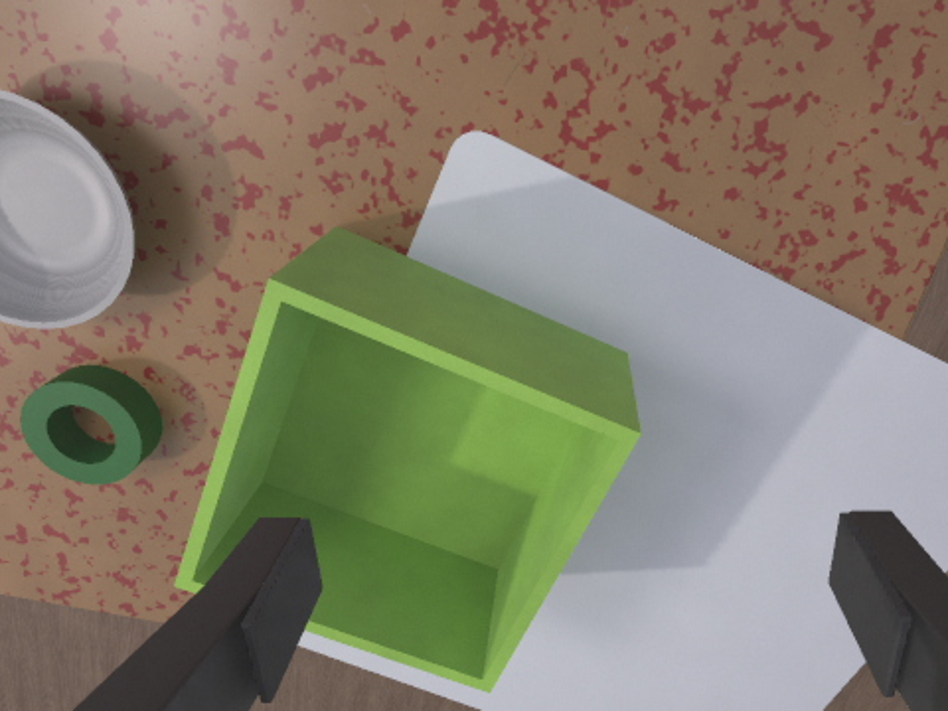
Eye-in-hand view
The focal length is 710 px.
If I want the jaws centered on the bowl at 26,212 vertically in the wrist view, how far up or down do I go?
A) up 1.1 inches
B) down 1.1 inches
A) up 1.1 inches
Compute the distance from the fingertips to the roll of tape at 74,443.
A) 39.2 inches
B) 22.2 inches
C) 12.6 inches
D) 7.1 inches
C) 12.6 inches
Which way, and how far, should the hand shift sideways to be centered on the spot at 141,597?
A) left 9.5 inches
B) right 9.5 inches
A) left 9.5 inches
